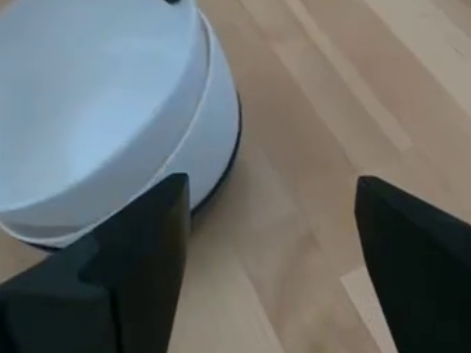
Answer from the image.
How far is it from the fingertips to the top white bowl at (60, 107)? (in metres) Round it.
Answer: About 0.21 m.
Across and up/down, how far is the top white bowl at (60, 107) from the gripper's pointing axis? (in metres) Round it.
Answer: Left 0.12 m; down 0.03 m.
